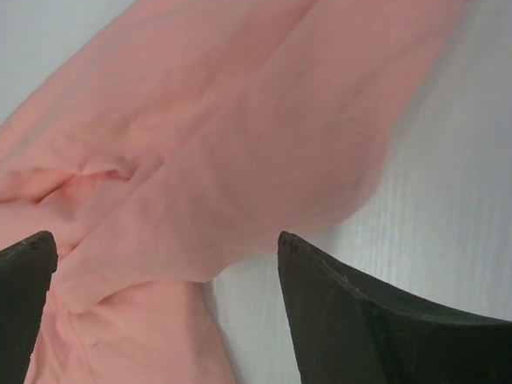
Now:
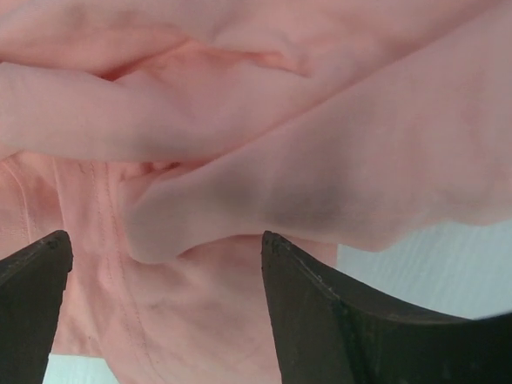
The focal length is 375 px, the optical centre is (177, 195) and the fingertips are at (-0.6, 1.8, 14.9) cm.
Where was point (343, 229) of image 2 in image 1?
[194, 266]
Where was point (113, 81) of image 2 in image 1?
[39, 202]
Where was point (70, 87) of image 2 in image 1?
[12, 212]
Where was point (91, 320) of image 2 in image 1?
[57, 362]
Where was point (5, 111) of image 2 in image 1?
out of view
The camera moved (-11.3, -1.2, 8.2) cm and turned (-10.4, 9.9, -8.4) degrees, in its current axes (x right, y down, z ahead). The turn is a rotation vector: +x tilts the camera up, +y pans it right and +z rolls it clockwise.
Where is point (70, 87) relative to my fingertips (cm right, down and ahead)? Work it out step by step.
Same point in image 1: (12, 212)
Lens distortion: small
With the camera's turn undone = (12, 212) rotated by (10.4, -9.9, 8.4) degrees = (-71, 109)
Parallax in x = -71 − 70 = -141 px
Pixels from centre = -71 − 177 = -248 px
Depth = (focal length × move right − pixels from centre × move ahead) / parallax = (375 × (-11.3) − (-248) × 8.2) / (-141) = (-4237.5 − (-2033.6)) / (-141) = -2203.9 / (-141) = 15.6 cm
Right of the camera = (x − centre x) × depth / focal length = (70 − 177) × 15.6 / 375 = -4.5 cm
Down from the camera = (y − centre y) × depth / focal length = (87 − 195) × 15.6 / 375 = -4.5 cm
Offset = (right, down, depth) − fingertips = (-4.5, -4.5, 15.6) − (-0.6, 1.8, 14.9) = (-3.9, -6.3, 0.7) cm
Would the fingertips close on that exact spot? no
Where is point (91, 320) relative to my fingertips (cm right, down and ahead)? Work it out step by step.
Same point in image 1: (57, 362)
Lens distortion: small
With the camera's turn undone = (57, 362) rotated by (10.4, -9.9, 8.4) degrees = (-29, 271)
Parallax in x = -29 − 91 = -120 px
Pixels from centre = -29 − 177 = -206 px
Depth = (focal length × move right − pixels from centre × move ahead) / parallax = (375 × (-11.3) − (-206) × 8.2) / (-120) = (-4237.5 − (-1689.2)) / (-120) = -2548.3 / (-120) = 21.2 cm
Right of the camera = (x − centre x) × depth / focal length = (91 − 177) × 21.2 / 375 = -4.9 cm
Down from the camera = (y − centre y) × depth / focal length = (320 − 195) × 21.2 / 375 = 7.1 cm
Offset = (right, down, depth) − fingertips = (-4.9, 7.1, 21.2) − (-0.6, 1.8, 14.9) = (-4.3, 5.3, 6.3) cm
Would the fingertips close on that exact spot? no
